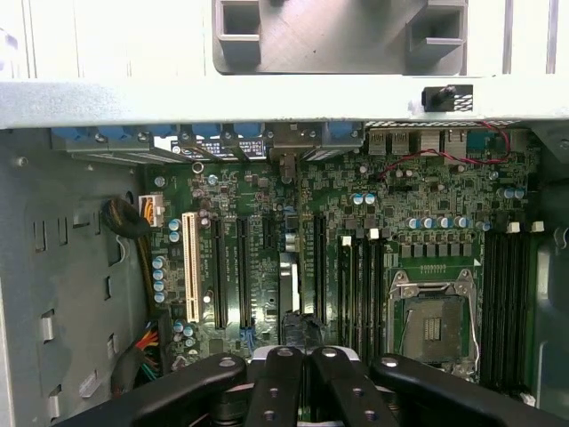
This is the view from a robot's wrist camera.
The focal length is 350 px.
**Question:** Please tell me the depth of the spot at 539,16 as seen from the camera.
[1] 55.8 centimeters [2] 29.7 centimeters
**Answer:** [2] 29.7 centimeters

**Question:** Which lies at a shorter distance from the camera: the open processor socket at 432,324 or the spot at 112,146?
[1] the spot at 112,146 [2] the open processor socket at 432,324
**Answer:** [1] the spot at 112,146

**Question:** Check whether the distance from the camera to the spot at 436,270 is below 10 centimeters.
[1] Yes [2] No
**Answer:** [2] No

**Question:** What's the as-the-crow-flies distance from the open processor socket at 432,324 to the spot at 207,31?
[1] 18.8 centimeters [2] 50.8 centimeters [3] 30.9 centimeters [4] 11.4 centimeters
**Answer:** [3] 30.9 centimeters

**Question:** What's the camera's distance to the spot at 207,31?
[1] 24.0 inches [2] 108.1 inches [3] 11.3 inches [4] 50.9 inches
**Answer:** [3] 11.3 inches

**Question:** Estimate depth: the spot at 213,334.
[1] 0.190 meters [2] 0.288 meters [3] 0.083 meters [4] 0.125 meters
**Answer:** [2] 0.288 meters

